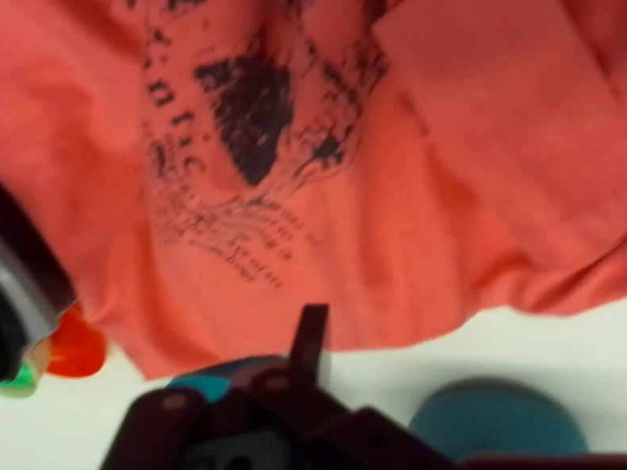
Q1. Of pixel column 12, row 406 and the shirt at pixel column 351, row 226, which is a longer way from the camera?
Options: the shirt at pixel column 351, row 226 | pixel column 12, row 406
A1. pixel column 12, row 406

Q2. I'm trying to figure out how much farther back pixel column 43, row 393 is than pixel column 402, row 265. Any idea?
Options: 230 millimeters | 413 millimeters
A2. 230 millimeters

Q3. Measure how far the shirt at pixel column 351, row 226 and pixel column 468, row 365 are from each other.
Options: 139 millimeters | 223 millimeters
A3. 139 millimeters

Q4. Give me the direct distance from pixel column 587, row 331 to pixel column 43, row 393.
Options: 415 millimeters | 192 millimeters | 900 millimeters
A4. 415 millimeters

